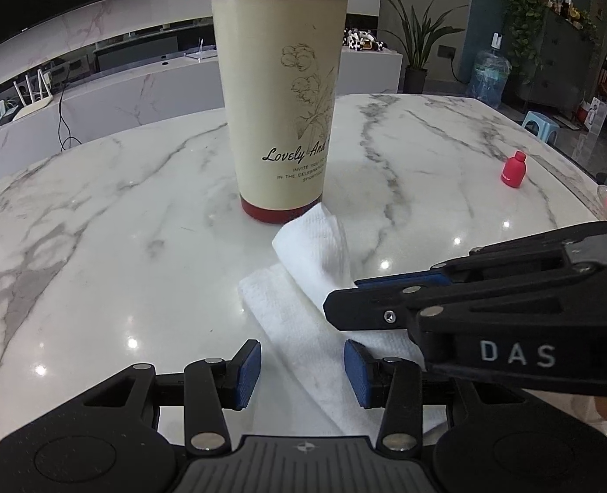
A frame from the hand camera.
<question>Depth-wise, how much farther is the point at [562, 102] than the small red bottle seen at [514, 175] (metres)?</question>
<answer>I'd say 1.879 m.</answer>
<question>Under 0.1 m from the camera, the marble table seen at [83, 238]? Yes or no?</question>
<answer>no</answer>
<question>Between the towel seen at [316, 256] and the cup seen at [281, 94], what's the distance (metres)?</question>
<answer>I'd say 0.095 m.</answer>
<question>Does the cup seen at [281, 94] or the point at [510, 332] sit farther from the camera?</question>
<answer>The cup seen at [281, 94] is the more distant one.</answer>
<question>Is the point at [372, 86] set back farther from the camera than the towel seen at [316, 256]? Yes or no?</question>
<answer>yes</answer>
